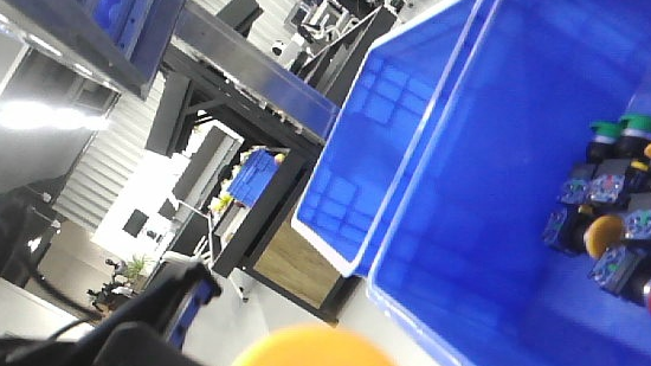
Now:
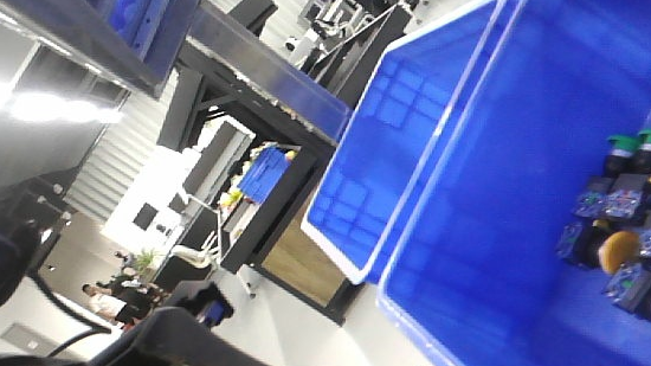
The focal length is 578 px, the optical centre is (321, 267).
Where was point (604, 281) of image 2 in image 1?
[590, 265]
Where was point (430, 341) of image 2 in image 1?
[420, 327]
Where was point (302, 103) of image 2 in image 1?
[290, 103]
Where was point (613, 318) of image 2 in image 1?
[600, 301]
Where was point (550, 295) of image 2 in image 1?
[538, 282]
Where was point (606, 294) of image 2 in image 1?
[592, 278]
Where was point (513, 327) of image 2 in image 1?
[502, 315]
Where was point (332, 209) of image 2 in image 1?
[321, 206]
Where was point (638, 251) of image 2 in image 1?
[622, 234]
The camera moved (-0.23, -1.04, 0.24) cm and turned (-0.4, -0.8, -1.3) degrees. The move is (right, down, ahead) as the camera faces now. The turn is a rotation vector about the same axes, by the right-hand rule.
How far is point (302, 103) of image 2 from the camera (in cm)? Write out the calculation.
Same point in image 1: (290, 103)
Lens distortion: small
Corrected for the turn = (290, 103) rotated by (0.4, 0.8, 1.3) degrees = (302, 98)
Shift in y = 98 - 103 = -5 px, too small to triangulate
Depth by eye: about 93.1 cm
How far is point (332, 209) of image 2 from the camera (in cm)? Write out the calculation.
Same point in image 1: (321, 206)
Lens distortion: small
Corrected for the turn = (321, 206) rotated by (0.4, 0.8, 1.3) degrees = (331, 202)
Shift in y = 202 - 209 = -7 px, too small to triangulate
Depth by eye: about 94.4 cm
